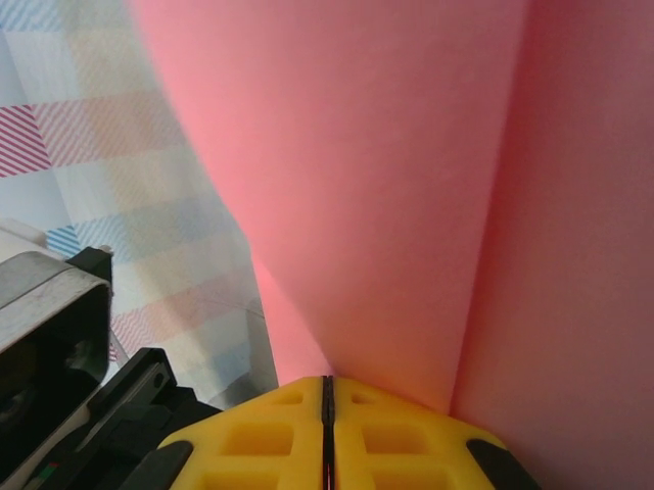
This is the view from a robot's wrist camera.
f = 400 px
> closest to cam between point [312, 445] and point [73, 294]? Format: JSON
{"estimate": "point [312, 445]"}
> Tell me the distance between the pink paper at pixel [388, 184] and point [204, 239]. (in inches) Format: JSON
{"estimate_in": 4.0}
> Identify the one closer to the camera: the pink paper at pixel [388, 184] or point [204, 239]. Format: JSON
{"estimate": "pink paper at pixel [388, 184]"}
